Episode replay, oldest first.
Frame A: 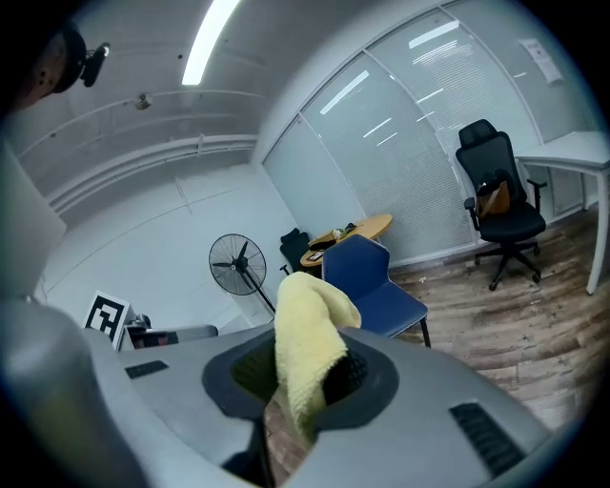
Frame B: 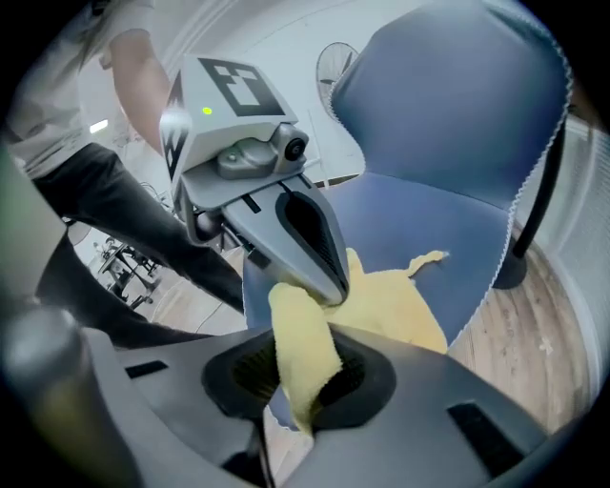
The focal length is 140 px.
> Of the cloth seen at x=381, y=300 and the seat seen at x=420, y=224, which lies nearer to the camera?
the cloth
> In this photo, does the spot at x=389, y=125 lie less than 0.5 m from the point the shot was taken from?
yes
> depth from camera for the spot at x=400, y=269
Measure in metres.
0.14 m
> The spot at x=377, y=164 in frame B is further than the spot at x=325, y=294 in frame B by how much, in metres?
0.21 m
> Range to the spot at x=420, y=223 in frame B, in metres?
0.17 m
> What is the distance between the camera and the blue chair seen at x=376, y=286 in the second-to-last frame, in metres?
0.86 m
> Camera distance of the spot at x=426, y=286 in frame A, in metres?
1.07 m
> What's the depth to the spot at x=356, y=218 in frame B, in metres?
0.23 m
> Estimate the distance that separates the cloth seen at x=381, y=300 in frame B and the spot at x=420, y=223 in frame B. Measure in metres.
0.13 m
